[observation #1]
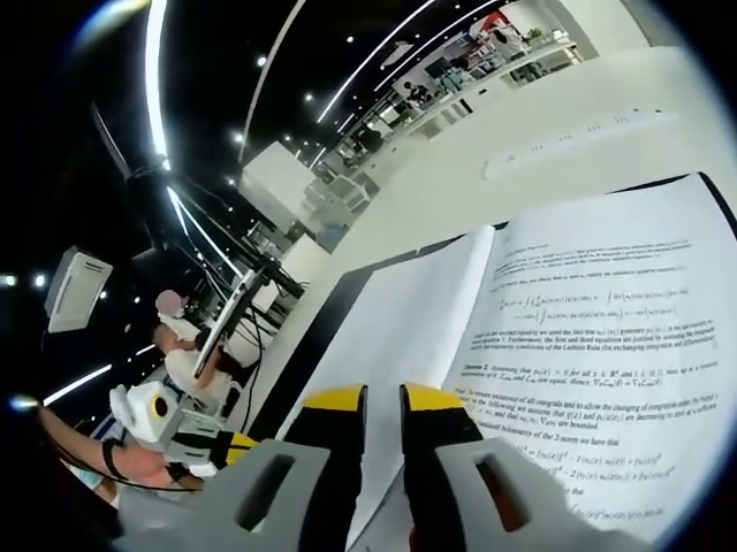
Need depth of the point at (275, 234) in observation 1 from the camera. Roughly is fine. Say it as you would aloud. four hundred fifty-three centimetres
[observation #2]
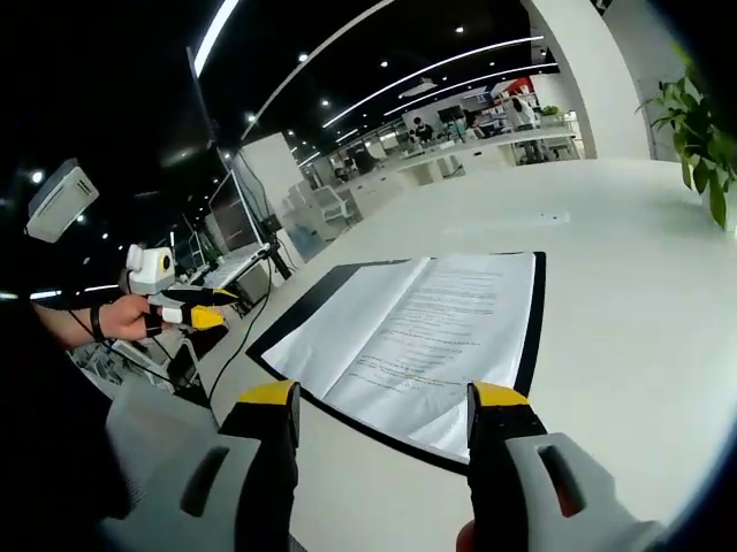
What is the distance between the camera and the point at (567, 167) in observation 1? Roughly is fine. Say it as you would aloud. sixteen centimetres
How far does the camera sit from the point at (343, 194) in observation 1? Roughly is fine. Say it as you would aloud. three hundred twenty-one centimetres
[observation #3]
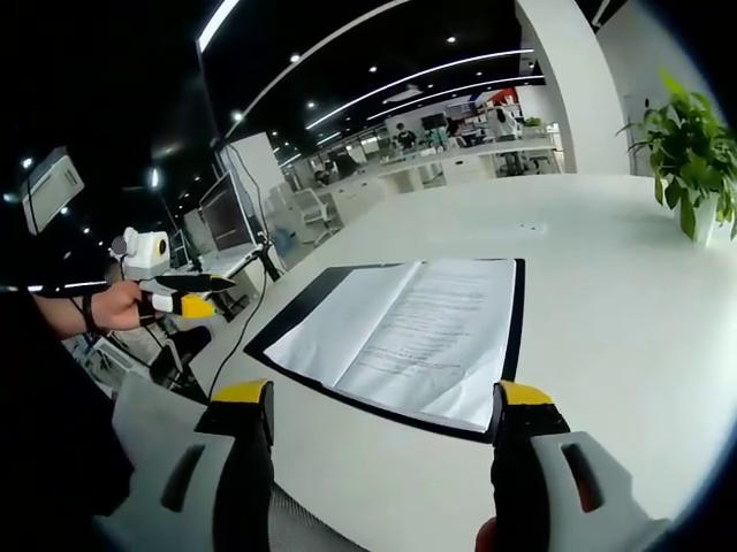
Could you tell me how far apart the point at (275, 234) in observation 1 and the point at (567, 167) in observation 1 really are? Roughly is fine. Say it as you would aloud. four hundred ninety-eight centimetres
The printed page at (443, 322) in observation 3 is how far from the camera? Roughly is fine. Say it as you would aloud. thirty-one centimetres
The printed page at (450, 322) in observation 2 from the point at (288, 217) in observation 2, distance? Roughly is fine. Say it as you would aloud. four hundred thirty-nine centimetres
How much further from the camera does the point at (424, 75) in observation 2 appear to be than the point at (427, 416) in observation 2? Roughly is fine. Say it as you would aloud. three hundred eighty-two centimetres
